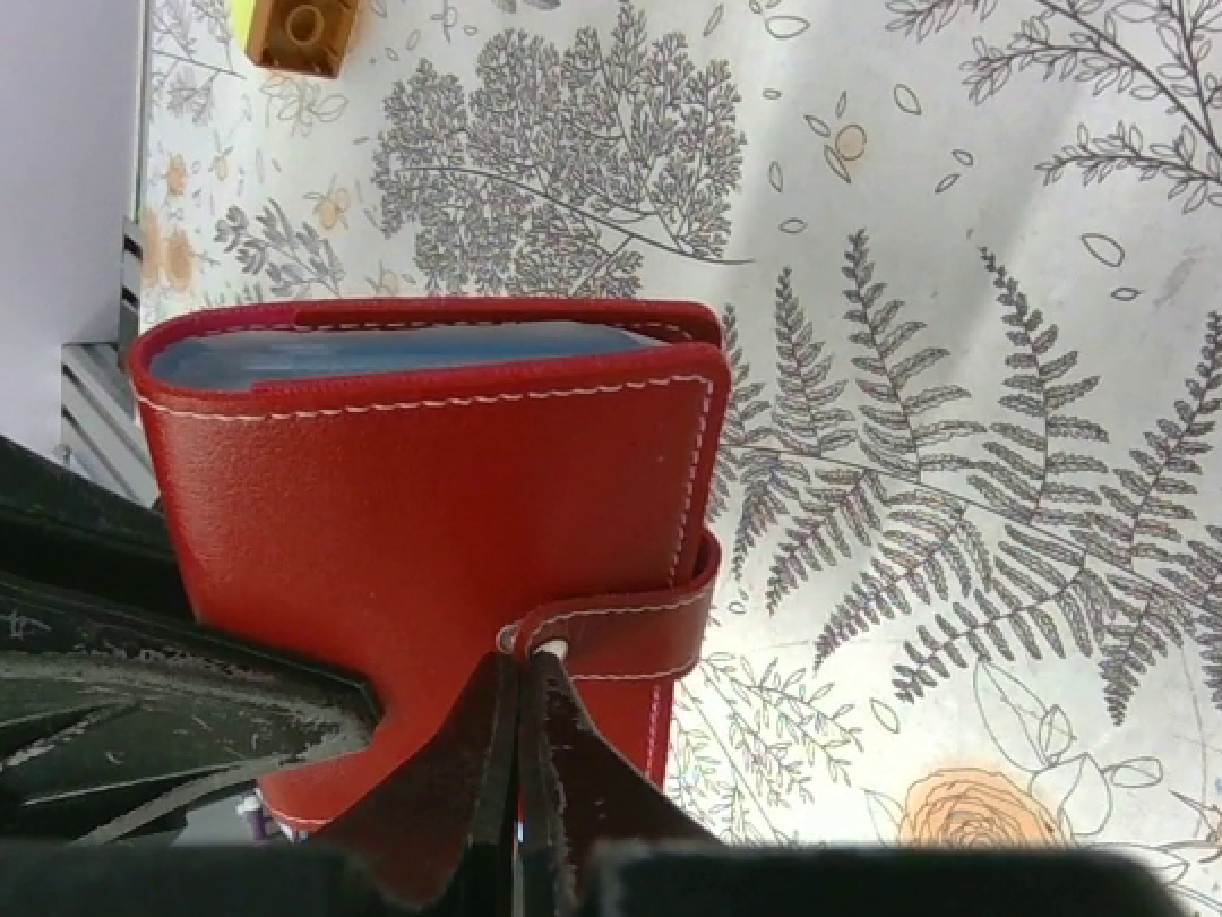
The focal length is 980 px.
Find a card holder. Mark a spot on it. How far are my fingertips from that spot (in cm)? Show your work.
Where the fingertips would meet: pixel (519, 675), depth ≈ 14.9 cm
Card holder: pixel (433, 510), depth ≈ 12.7 cm
Forward = object depth - fingertip depth = 12.7 - 14.9 = -2.2 cm
Right of the fingertips ≈ -1.1 cm
Down from the fingertips ≈ -2.4 cm
Straight-line distance = sqrt(forward^2 + right^2 + down^2) = sqrt((-2.2)^2 + (-1.1)^2 + (-2.4)^2) = 3.4 cm
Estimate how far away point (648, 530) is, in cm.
13.2
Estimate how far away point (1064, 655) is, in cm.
19.7
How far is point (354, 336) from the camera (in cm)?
12.2
